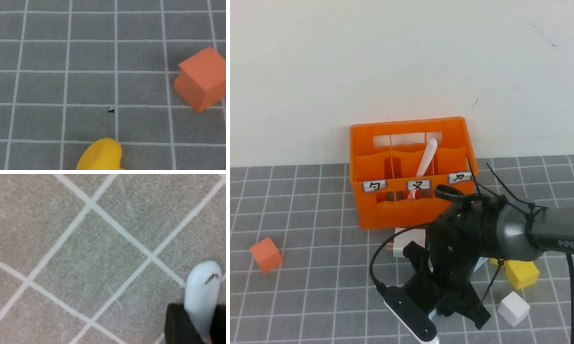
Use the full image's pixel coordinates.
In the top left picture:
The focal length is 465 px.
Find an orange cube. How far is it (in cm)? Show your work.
Pixel: (206, 77)
Edge pixels: (183, 99), (224, 59)
Apparent size = √((224 − 183)² + (99 − 59)²) = 57 px
Physical size ≈ 5.1 cm
Depth = focal length × physical size ÷ apparent size = 465 × 5.1 ÷ 57 = 41.6 cm
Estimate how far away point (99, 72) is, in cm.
47.0
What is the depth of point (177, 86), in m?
0.445
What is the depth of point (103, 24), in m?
0.505
